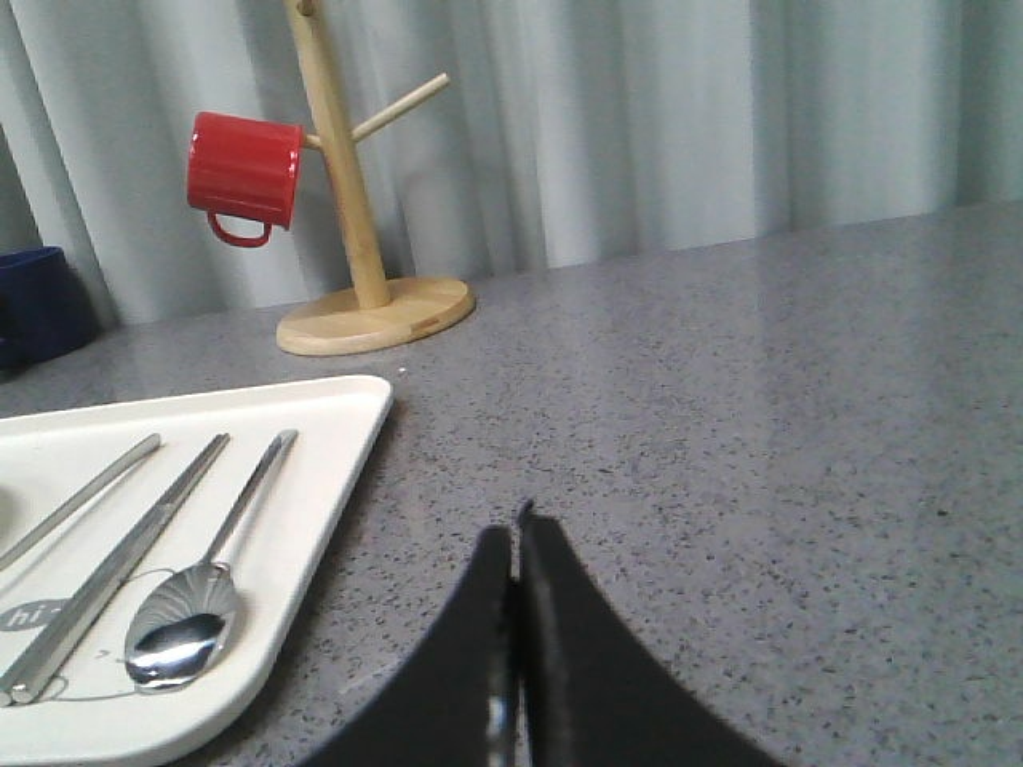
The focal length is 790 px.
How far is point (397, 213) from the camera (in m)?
0.660
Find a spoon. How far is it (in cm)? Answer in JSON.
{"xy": [179, 630], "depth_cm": 26.5}
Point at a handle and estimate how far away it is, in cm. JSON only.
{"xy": [221, 232], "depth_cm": 54.8}
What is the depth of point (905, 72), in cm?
59.6
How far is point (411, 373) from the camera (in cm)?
48.3
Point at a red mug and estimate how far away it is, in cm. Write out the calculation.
Position in the image: (243, 160)
Endpoints: (187, 173), (294, 190)
Span in pixels = sqrt((294 - 187)^2 + (190 - 173)^2) = 108 px
Physical span: about 6.7 cm
Distance from the camera = focal length * physical span / span in pixels = 790 * 6.7 / 108 = 49.0 cm
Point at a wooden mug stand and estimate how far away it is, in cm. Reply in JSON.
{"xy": [381, 312], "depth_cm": 57.0}
